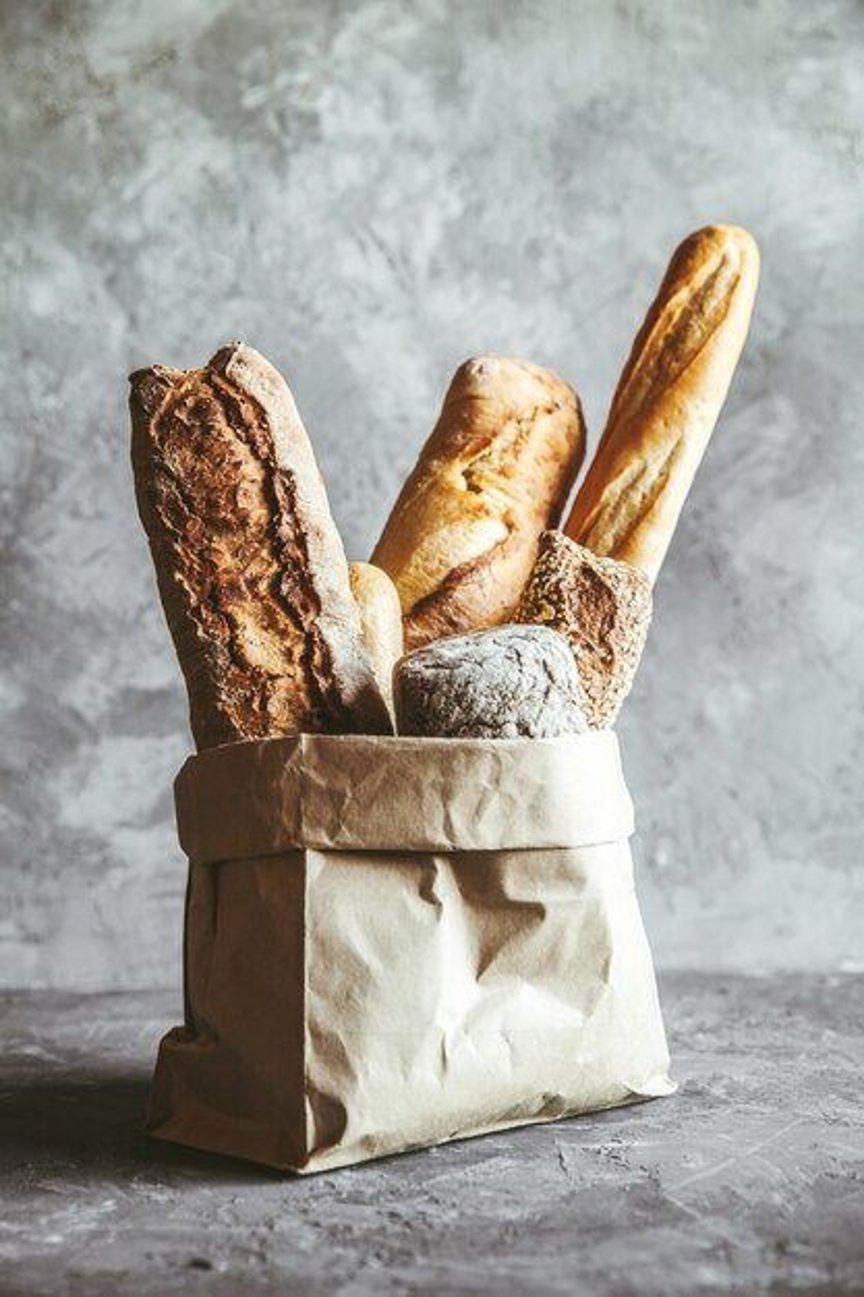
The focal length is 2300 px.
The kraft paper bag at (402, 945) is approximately 0.26 metres in width.
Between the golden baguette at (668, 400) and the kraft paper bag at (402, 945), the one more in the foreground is the kraft paper bag.
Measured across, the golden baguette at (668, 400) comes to 0.07 metres.
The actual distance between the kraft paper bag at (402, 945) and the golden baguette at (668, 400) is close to 0.46 metres.
